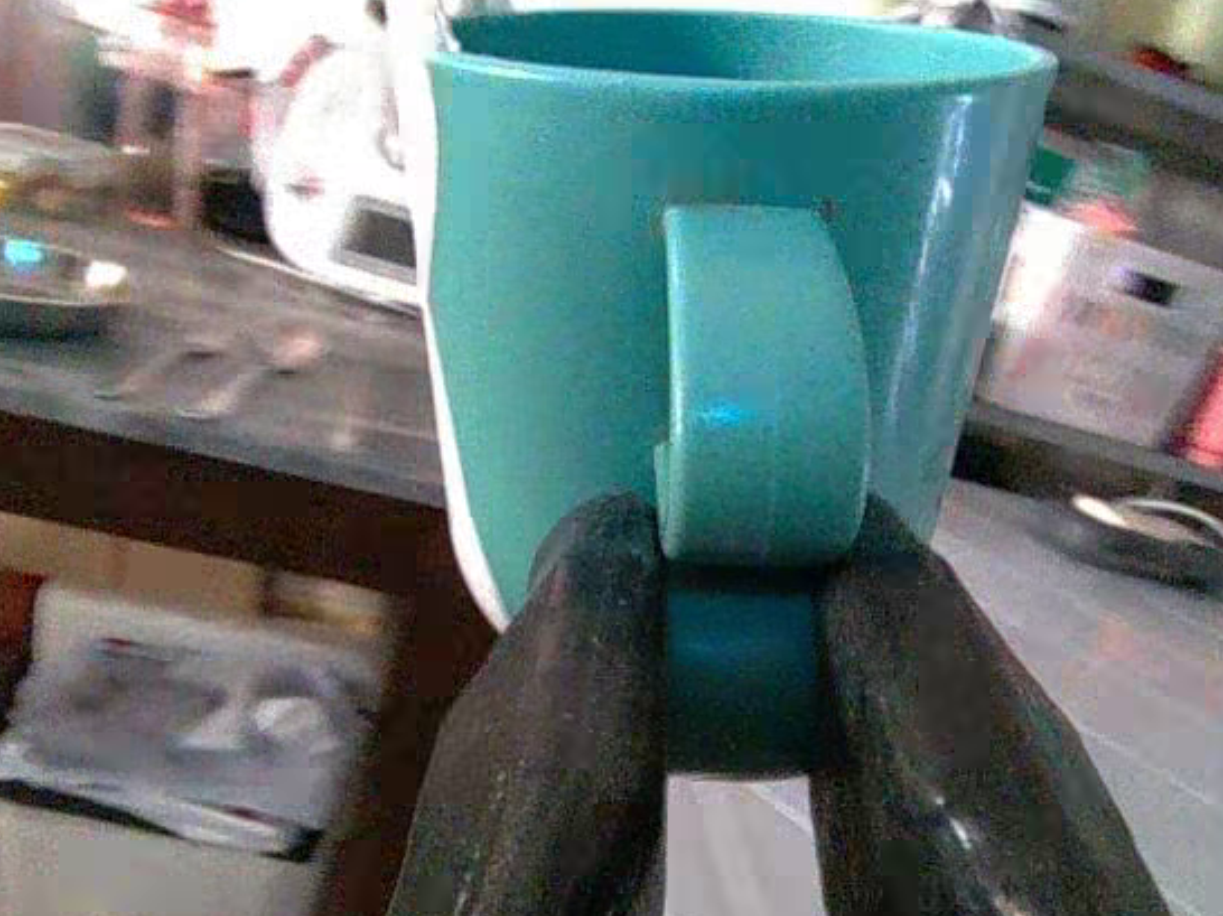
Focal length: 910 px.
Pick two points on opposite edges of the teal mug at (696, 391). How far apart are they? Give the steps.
Real span ≈ 6.7 cm
Edge pixels: (436, 385), (968, 399)
Span in the image = √((968 − 436)² + (399 − 385)²) = 532 px
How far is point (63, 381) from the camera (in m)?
0.506
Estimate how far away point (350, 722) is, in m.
0.981
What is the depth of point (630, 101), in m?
0.080
